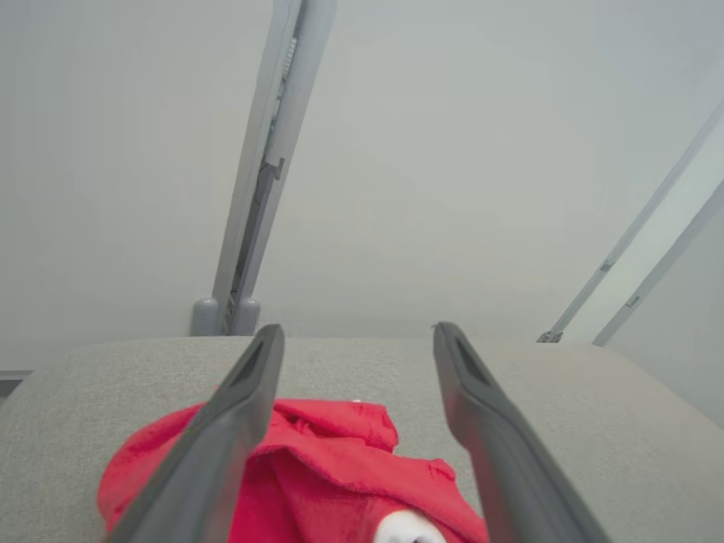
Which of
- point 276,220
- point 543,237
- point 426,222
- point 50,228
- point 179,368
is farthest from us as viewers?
point 543,237

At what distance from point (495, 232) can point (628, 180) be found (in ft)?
1.213

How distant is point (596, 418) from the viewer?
1.377ft

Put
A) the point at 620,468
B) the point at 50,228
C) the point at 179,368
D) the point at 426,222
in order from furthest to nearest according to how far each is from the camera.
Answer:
1. the point at 426,222
2. the point at 50,228
3. the point at 620,468
4. the point at 179,368

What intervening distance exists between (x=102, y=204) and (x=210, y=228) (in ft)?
0.455

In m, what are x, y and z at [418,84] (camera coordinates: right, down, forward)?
(0.083, -0.273, 0.541)

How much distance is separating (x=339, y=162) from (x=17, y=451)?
489mm

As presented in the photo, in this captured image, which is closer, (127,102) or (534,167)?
(127,102)

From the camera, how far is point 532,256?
35.91 inches

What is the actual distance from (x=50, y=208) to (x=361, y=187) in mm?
428

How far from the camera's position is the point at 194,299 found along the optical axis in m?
0.610

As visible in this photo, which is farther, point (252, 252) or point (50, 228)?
point (252, 252)

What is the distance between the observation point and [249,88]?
1.524 feet

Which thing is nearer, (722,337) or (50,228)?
(50,228)

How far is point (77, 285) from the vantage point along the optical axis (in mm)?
512

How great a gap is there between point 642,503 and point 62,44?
2.343 feet

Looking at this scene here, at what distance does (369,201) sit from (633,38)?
0.520 metres

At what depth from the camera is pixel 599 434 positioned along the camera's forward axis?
397mm

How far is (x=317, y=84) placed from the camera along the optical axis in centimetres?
49.6

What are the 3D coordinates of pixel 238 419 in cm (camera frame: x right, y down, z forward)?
(-2.5, 3.0, 7.5)

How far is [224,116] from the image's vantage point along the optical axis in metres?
0.470

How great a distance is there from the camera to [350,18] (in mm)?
463

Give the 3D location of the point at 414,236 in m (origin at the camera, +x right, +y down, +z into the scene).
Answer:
(0.102, -0.069, 0.730)
